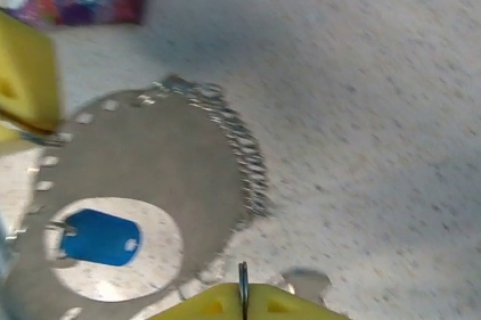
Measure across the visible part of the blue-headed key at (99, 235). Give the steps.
Physical size ≈ 2.2 cm
Edge pixels: (95, 262), (104, 212)
Size in the image = √((104 − 95)² + (262 − 212)²) = 51 px
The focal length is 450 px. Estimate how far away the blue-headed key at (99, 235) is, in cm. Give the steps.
Depth = focal length × physical size ÷ size in the image = 450 × 2.2 ÷ 51 = 19.4 cm
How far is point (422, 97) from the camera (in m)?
0.293
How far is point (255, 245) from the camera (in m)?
0.284
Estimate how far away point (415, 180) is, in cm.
27.3
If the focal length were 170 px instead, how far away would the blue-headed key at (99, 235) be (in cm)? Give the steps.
Depth = focal length × physical size ÷ size in the image = 170 × 2.2 ÷ 51 = 7.3 cm
